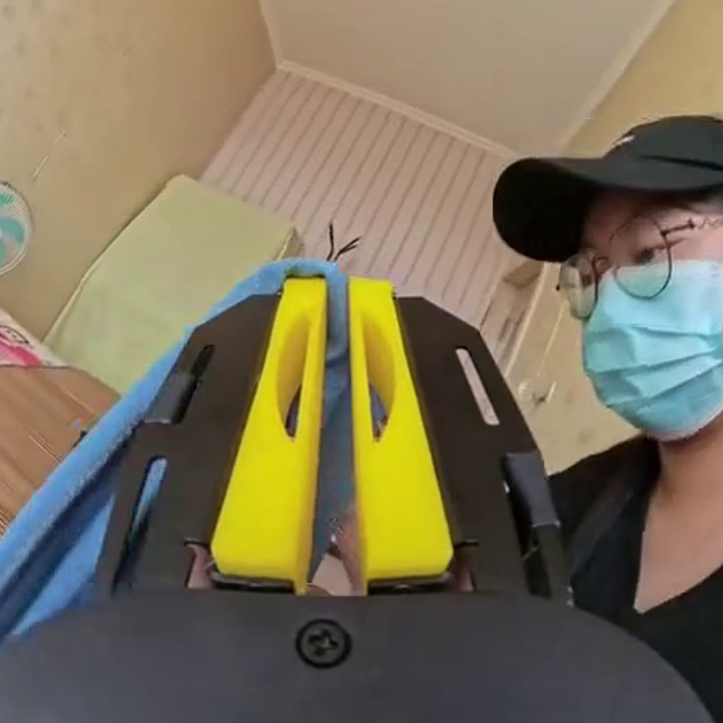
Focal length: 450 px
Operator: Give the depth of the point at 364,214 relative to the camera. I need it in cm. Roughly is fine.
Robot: 273cm
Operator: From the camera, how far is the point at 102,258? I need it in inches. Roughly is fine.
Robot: 86in
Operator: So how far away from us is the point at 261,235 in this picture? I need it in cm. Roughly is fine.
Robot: 242cm
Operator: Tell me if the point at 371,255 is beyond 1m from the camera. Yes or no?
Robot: Yes
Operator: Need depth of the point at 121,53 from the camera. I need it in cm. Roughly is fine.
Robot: 157cm
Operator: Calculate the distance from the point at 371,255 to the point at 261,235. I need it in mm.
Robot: 684mm
